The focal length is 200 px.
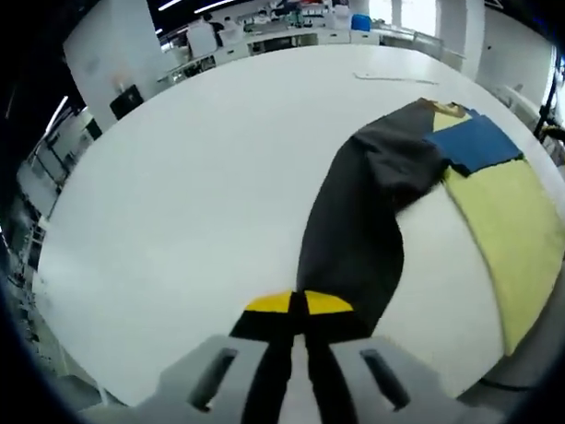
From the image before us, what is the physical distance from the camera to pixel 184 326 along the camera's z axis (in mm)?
149

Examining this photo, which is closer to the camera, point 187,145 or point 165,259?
point 165,259

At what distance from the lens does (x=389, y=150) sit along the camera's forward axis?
8.03 inches

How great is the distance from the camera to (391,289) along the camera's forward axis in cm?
13.2

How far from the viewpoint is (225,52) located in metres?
1.516

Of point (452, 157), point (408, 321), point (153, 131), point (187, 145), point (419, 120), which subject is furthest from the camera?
point (153, 131)

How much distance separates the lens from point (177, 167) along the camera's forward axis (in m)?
0.289

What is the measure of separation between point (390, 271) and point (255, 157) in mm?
212

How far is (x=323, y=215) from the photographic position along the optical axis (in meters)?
0.171

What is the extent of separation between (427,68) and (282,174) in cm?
80.0

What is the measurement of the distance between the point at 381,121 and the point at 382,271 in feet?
0.757

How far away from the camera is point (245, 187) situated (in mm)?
227

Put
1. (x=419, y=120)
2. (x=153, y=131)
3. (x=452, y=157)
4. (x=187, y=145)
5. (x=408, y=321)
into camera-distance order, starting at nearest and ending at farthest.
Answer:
(x=408, y=321) → (x=452, y=157) → (x=419, y=120) → (x=187, y=145) → (x=153, y=131)

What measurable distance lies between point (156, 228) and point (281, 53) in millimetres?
863

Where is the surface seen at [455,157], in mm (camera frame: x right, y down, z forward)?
(240, -78, 183)

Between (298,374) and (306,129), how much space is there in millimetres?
298

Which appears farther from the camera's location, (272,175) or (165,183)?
(165,183)

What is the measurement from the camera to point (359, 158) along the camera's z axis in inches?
8.13

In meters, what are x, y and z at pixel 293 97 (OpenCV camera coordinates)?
(0.019, -0.232, 0.346)

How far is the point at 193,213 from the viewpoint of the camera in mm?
223

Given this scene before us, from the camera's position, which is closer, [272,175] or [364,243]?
[364,243]

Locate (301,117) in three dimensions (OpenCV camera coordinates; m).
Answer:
(0.030, -0.156, 0.294)

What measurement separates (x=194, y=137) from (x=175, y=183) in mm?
121
